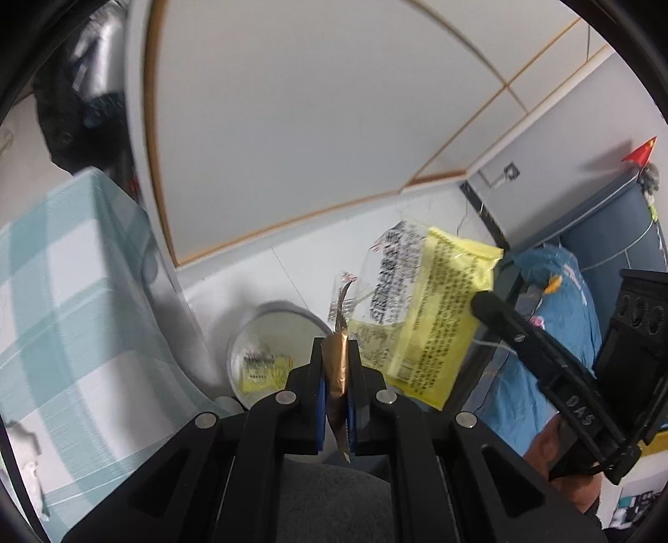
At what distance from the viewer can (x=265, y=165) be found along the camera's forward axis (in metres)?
0.301

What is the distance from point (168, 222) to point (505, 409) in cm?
59.0

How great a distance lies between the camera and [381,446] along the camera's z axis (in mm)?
66

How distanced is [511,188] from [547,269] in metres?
0.718

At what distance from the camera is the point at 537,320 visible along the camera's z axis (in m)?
0.393

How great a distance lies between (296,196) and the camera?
419 mm

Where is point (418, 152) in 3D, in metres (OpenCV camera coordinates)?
(0.202, -0.314, 0.528)

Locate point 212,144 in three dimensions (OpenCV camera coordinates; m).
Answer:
(-0.128, -0.148, 0.222)

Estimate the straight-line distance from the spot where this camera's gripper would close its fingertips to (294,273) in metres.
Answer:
0.477

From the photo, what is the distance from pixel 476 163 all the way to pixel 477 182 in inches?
4.47

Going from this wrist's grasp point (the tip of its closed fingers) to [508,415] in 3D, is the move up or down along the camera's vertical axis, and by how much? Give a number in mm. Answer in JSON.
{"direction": "down", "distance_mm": 189}

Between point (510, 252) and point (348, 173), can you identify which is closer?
point (348, 173)

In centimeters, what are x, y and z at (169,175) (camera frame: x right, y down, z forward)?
(-17.7, -11.8, 21.8)

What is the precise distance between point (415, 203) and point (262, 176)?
0.736m

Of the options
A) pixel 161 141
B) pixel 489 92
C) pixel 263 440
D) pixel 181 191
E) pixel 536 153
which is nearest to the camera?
pixel 263 440

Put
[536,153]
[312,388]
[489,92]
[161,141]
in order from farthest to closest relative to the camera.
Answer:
[536,153]
[489,92]
[161,141]
[312,388]

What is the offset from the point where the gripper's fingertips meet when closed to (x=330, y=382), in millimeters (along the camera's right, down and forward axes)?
(-1, 2, -37)

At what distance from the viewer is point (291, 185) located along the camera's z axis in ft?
1.241

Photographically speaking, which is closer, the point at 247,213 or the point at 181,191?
the point at 181,191

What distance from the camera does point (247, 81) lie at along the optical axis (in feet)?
0.570

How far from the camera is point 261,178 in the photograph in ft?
1.049

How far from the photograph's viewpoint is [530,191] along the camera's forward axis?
0.894 metres

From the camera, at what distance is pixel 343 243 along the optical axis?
688 millimetres

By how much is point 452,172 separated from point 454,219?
208 mm

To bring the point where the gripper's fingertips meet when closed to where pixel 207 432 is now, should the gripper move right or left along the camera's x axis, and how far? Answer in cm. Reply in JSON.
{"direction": "left", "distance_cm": 3.8}

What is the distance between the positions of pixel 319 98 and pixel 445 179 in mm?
855

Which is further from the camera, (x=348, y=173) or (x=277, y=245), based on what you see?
(x=277, y=245)
